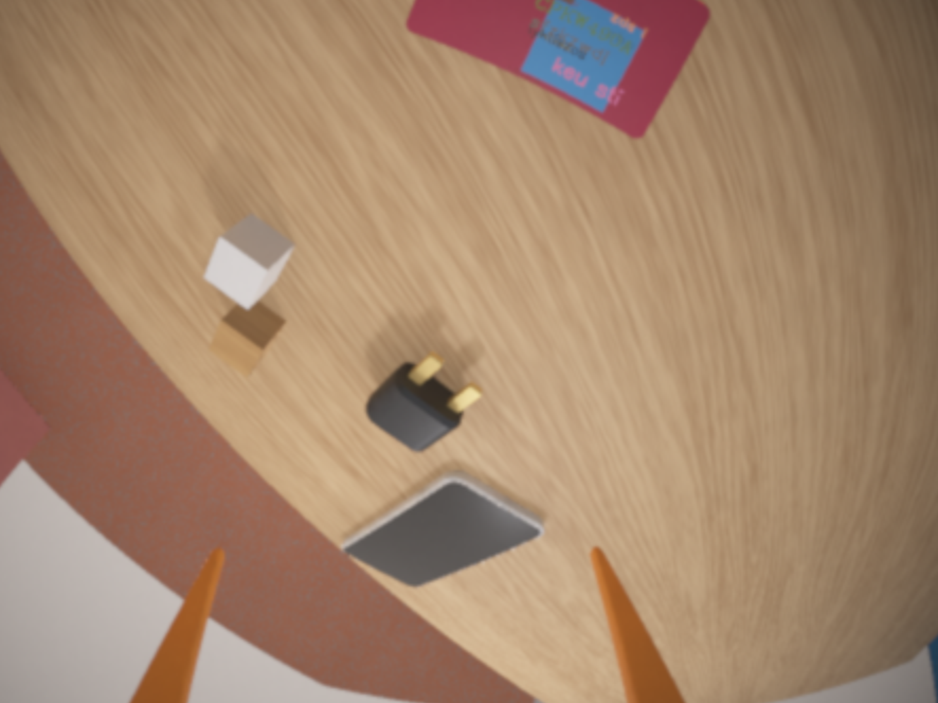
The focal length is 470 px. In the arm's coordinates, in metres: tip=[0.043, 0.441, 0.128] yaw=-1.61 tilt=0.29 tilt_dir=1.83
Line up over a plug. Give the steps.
Plug: pixel (418, 405)
Going straight down, the gripper lands at: (474, 334)
Gap right in the picture ≈ -0.019 m
Gap up in the picture ≈ -0.027 m
Picture right, in the arm's axes = (cos(yaw), sin(yaw)) = (cos(-1.61), sin(-1.61)) = (-0.039, -0.999)
Picture up, in the arm's axes = (-sin(yaw), cos(yaw)) = (0.999, -0.039)
Move = gap right * picture right + gap up * picture up = -0.019 * (-0.039, -0.999) + (-0.027) * (0.999, -0.039) = (-0.026, 0.020) m
New position = tip + move = (0.043, 0.441) + (-0.026, 0.020) = (0.017, 0.461) m
Length of the move = sqrt((-0.026)^2 + 0.020^2) = 0.033 m
Lined up before the move (within 0.02 m)? 0.033 >= 0.02, so no
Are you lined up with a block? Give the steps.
Block: pixel (248, 259)
Going straight down, the gripper lands at: (474, 334)
Gap right in the picture ≈ -0.088 m
Gap up in the picture ≈ 0.037 m
Picture right, in the arm's axes = (cos(yaw), sin(yaw)) = (cos(-1.61), sin(-1.61)) = (-0.039, -0.999)
Picture up, in the arm's axes = (-sin(yaw), cos(yaw)) = (0.999, -0.039)
Move = gap right * picture right + gap up * picture up = -0.088 * (-0.039, -0.999) + 0.037 * (0.999, -0.039) = (0.040, 0.086) m
New position = tip + move = (0.043, 0.441) + (0.040, 0.086) = (0.083, 0.527) m
Length of the move = sqrt(0.040^2 + 0.086^2) = 0.095 m
Lined up (within 0.02 m)? 0.095 >= 0.02, so no
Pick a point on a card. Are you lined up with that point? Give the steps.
Card: pixel (557, 11)
Going straight down, the gripper lands at: (474, 334)
Gap right in the picture ≈ 0.019 m
Gap up in the picture ≈ 0.129 m
Picture right, in the arm's axes = (cos(yaw), sin(yaw)) = (cos(-1.61), sin(-1.61)) = (-0.039, -0.999)
Picture up, in the arm's axes = (-sin(yaw), cos(yaw)) = (0.999, -0.039)
Move = gap right * picture right + gap up * picture up = 0.019 * (-0.039, -0.999) + 0.129 * (0.999, -0.039) = (0.128, -0.024) m
New position = tip + move = (0.043, 0.441) + (0.128, -0.024) = (0.171, 0.417) m
Length of the move = sqrt(0.128^2 + (-0.024)^2) = 0.130 m
Lined up (within 0.02 m)? 0.130 >= 0.02, so no
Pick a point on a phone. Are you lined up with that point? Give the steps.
Phone: pixel (443, 530)
Going straight down, the gripper lands at: (474, 334)
Gap right in the picture ≈ -0.003 m
Gap up in the picture ≈ -0.148 m
Picture right, in the arm's axes = (cos(yaw), sin(yaw)) = (cos(-1.61), sin(-1.61)) = (-0.039, -0.999)
Picture up, in the arm's axes = (-sin(yaw), cos(yaw)) = (0.999, -0.039)
Move = gap right * picture right + gap up * picture up = -0.003 * (-0.039, -0.999) + (-0.148) * (0.999, -0.039) = (-0.148, 0.009) m
New position = tip + move = (0.043, 0.441) + (-0.148, 0.009) = (-0.105, 0.450) m
Length of the move = sqrt((-0.148)^2 + 0.009^2) = 0.148 m
Lined up (within 0.02 m)? 0.148 >= 0.02, so no
